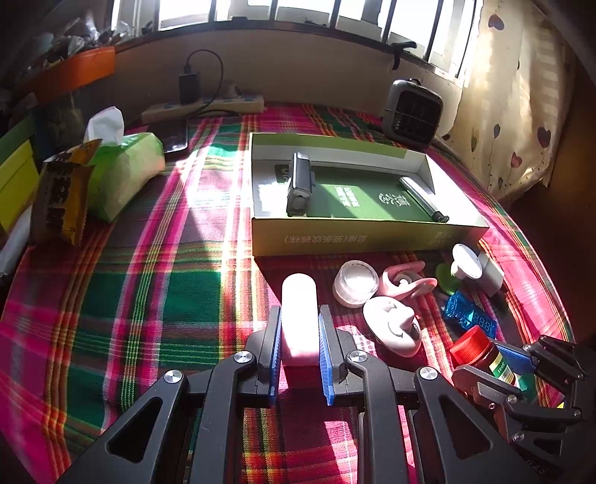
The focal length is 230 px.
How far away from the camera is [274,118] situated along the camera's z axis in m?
0.36

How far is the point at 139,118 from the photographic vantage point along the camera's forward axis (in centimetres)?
34.3

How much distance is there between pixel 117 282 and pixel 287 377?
0.442 feet

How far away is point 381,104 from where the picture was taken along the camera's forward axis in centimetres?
49.3

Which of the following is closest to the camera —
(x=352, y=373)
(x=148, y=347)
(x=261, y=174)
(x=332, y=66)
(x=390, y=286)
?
(x=352, y=373)

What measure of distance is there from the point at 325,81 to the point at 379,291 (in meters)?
0.53

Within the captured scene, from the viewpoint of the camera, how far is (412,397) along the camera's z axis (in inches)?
2.41

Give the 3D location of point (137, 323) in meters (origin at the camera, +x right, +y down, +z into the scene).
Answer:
(-0.101, 0.045, 0.115)

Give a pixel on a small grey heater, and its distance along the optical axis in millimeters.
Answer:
[413,112], 339 millimeters

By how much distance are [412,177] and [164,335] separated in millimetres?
332

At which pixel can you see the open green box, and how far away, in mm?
(358,234), 157 mm

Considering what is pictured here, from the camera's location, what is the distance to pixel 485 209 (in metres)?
0.28

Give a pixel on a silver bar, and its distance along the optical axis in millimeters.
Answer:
(421, 197), 232 millimeters

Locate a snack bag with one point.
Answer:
[64, 201]

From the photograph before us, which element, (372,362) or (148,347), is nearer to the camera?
(372,362)

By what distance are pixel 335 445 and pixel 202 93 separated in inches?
23.97

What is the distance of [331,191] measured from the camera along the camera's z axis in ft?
0.73

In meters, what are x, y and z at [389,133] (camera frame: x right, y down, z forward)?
(0.184, -0.237, 0.384)

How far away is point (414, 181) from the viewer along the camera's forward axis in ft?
0.90

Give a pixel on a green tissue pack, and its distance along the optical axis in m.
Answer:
(126, 171), 0.159 m

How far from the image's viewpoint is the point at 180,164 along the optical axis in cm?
23.2

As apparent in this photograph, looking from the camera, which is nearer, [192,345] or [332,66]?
[192,345]

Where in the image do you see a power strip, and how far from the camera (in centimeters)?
(204, 105), 34.6 centimeters
